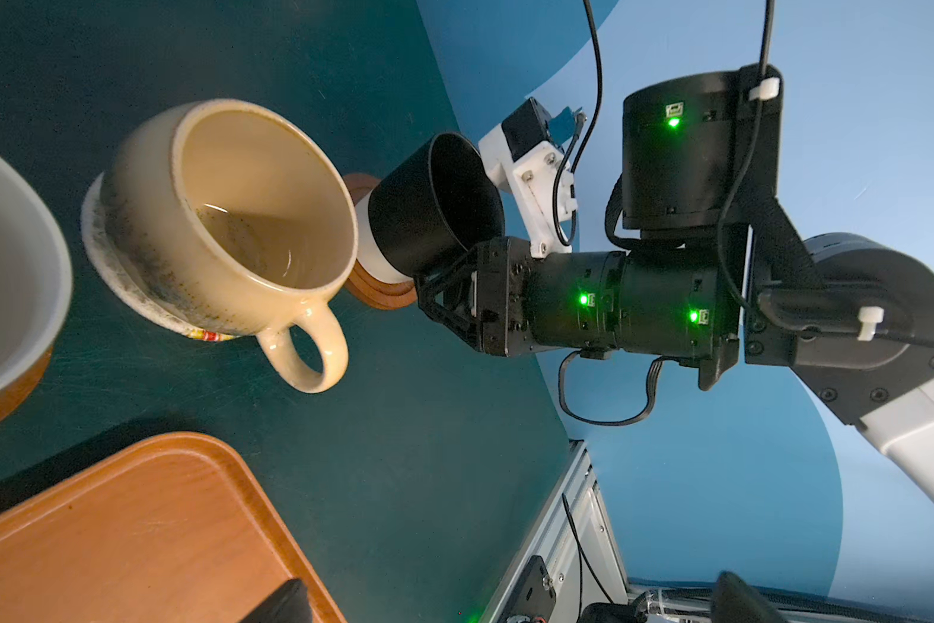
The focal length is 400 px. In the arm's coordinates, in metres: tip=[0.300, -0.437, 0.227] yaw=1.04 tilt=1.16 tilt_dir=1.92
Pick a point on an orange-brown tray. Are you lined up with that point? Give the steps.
Orange-brown tray: at (112, 574)
Spot straight below the gripper: (172, 547)
Gap right in the picture ≈ -0.021 m
Gap up in the picture ≈ -0.010 m
Picture right, in the arm's axes = (cos(yaw), sin(yaw)) = (cos(1.04), sin(1.04)) = (0.506, 0.862)
Picture up, in the arm's axes = (-sin(yaw), cos(yaw)) = (-0.862, 0.506)
Move = gap right × picture right + gap up × picture up = -0.021 × (0.506, 0.862) + (-0.010) × (-0.862, 0.506) = (-0.002, -0.023) m
Goal = tip + move = (0.300, -0.437) + (-0.002, -0.023) = (0.298, -0.460) m
Distance to move = √((-0.002)² + (-0.023)²) = 0.023 m
Lined up (within 0.02 m)? 0.023 ≥ 0.02, so no
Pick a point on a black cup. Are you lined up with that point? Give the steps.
Black cup: at (429, 228)
Spot straight below the gripper: (172, 547)
Gap right in the picture ≈ 0.077 m
Gap up in the picture ≈ 0.185 m
Picture right, in the arm's axes = (cos(yaw), sin(yaw)) = (cos(1.04), sin(1.04)) = (0.506, 0.862)
Picture up, in the arm's axes = (-sin(yaw), cos(yaw)) = (-0.862, 0.506)
Move = gap right × picture right + gap up × picture up = 0.077 × (0.506, 0.862) + 0.185 × (-0.862, 0.506) = (-0.121, 0.160) m
Goal = tip + move = (0.300, -0.437) + (-0.121, 0.160) = (0.179, -0.277) m
Distance to move = √((-0.121)² + 0.160²) = 0.201 m
Lined up (within 0.02 m)? 0.201 ≥ 0.02, so no
